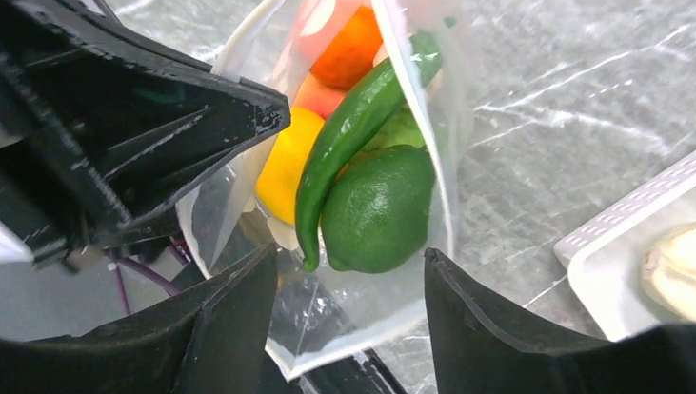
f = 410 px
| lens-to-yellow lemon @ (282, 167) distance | 27.6 cm |
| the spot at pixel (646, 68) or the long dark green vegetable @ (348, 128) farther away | the spot at pixel (646, 68) |
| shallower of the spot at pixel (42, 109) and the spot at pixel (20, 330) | the spot at pixel (42, 109) |
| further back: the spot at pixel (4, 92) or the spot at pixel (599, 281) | the spot at pixel (599, 281) |
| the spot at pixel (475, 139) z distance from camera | 36.4 cm |
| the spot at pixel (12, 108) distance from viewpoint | 11.4 cm |
